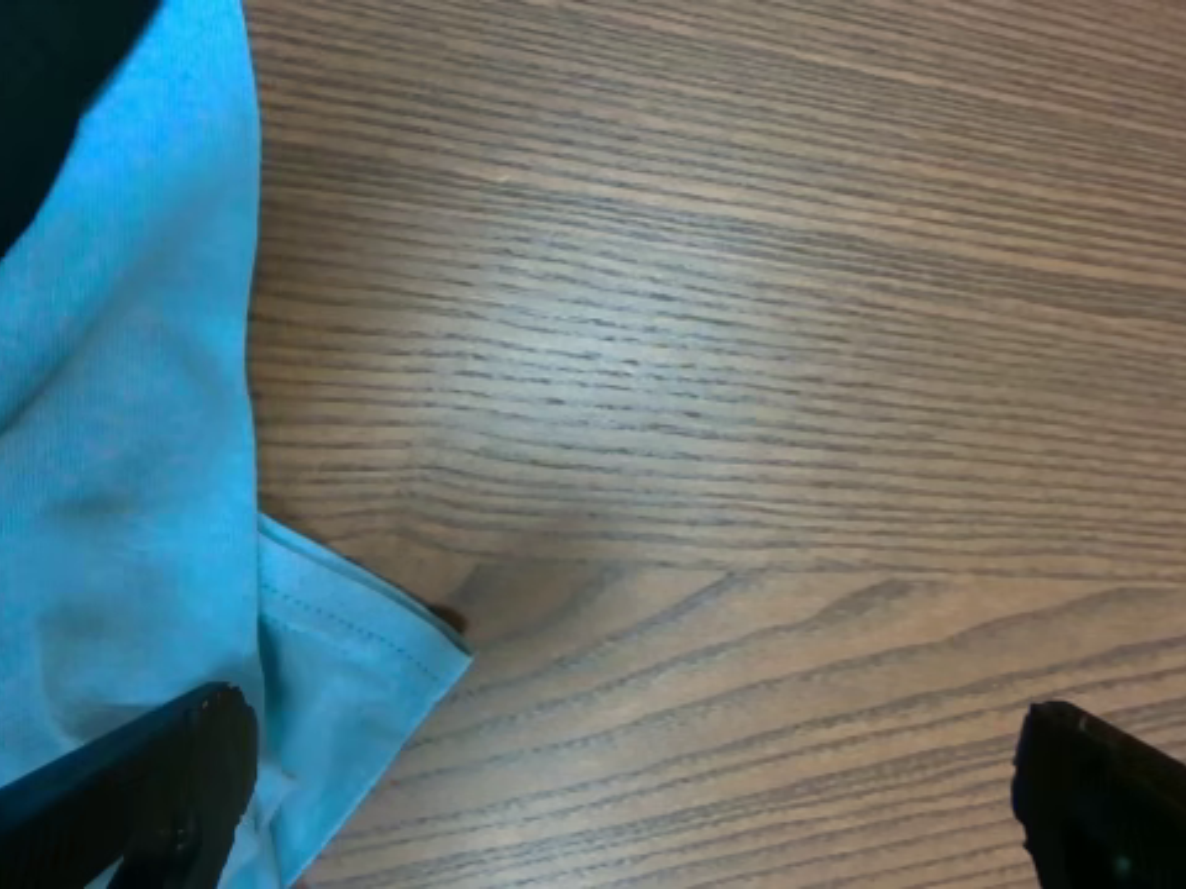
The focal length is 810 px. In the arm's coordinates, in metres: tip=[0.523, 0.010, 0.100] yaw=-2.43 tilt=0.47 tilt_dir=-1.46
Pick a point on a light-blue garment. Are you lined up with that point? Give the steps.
Light-blue garment: at (112, 584)
Spot straight below the gripper: (518, 552)
Error right in the image ~ -0.084 m
Error up in the image ~ -0.001 m
Image right, in the arm's axes = (cos(yaw), sin(yaw)) = (cos(-2.43), sin(-2.43)) = (-0.757, -0.653)
Image up, in the arm's axes = (-sin(yaw), cos(yaw)) = (0.653, -0.757)
Move = error right * image right + error up * image up = -0.084 * (-0.757, -0.653) + (-0.001) * (0.653, -0.757) = (0.063, 0.056) m
Target = tip + move = (0.523, 0.010) + (0.063, 0.056) = (0.586, 0.066) m
Length of the move = sqrt(0.063**2 + 0.056**2) = 0.084 m
Lined up (within 0.02 m)? 0.084 >= 0.02, so no
